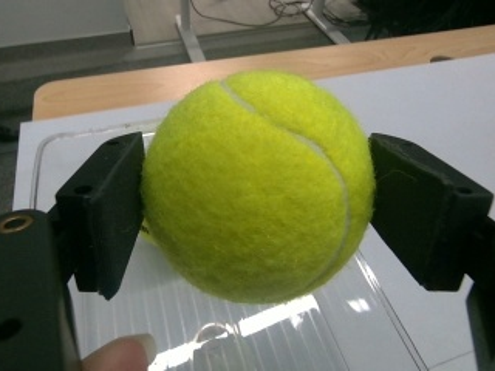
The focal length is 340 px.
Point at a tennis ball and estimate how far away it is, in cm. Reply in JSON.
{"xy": [257, 187], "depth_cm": 8.0}
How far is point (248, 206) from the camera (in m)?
0.081
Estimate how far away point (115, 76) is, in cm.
42.2
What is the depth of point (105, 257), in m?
0.079
